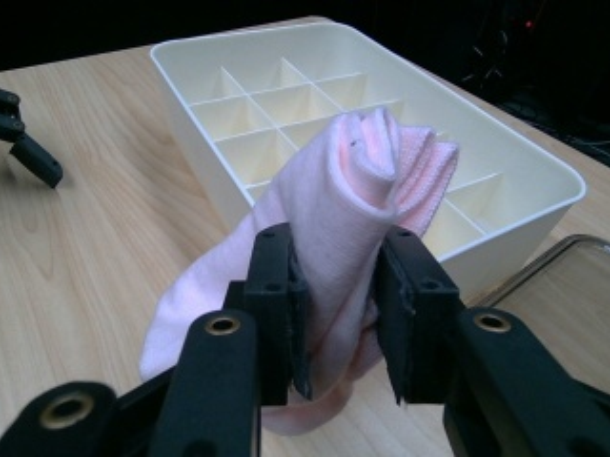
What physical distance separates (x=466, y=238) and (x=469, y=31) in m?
1.347

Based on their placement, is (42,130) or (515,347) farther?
(42,130)

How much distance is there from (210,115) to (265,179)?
71mm

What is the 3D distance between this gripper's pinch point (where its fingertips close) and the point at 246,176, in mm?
233

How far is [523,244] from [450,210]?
1.86 inches

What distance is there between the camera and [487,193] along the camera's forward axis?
31.0 centimetres

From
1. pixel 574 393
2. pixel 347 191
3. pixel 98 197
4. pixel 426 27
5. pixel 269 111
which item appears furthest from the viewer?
pixel 426 27

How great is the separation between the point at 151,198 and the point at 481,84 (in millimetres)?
1727

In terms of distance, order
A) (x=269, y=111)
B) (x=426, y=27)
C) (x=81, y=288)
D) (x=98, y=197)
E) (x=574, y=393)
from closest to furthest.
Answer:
1. (x=574, y=393)
2. (x=81, y=288)
3. (x=98, y=197)
4. (x=269, y=111)
5. (x=426, y=27)

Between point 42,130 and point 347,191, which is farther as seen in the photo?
point 42,130

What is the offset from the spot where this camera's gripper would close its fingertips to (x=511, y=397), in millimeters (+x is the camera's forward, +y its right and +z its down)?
(-61, 19, 15)

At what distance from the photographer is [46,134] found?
14.72 inches

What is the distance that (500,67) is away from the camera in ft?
5.521

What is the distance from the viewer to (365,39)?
38.9 cm

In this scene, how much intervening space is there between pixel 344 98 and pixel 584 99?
1.457 m

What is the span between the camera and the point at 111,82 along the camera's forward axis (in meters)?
0.452

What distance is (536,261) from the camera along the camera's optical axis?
0.995ft

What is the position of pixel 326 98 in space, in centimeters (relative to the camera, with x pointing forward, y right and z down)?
(36.0, 1.9, -11.3)

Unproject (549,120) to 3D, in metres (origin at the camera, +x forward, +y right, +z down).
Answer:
(1.649, 0.972, -0.428)

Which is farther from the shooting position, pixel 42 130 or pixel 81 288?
pixel 42 130

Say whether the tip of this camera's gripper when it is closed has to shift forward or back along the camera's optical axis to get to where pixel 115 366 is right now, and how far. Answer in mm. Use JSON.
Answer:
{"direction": "forward", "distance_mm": 114}

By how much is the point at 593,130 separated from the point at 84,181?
196.8 cm

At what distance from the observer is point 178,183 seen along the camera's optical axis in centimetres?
33.9

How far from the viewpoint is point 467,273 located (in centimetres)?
23.7

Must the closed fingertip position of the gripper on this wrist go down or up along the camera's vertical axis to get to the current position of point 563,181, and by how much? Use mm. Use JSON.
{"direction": "up", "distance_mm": 36}

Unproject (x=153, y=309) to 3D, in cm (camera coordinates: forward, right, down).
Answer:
(25.3, -9.3, 5.0)

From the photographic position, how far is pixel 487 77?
169.5cm
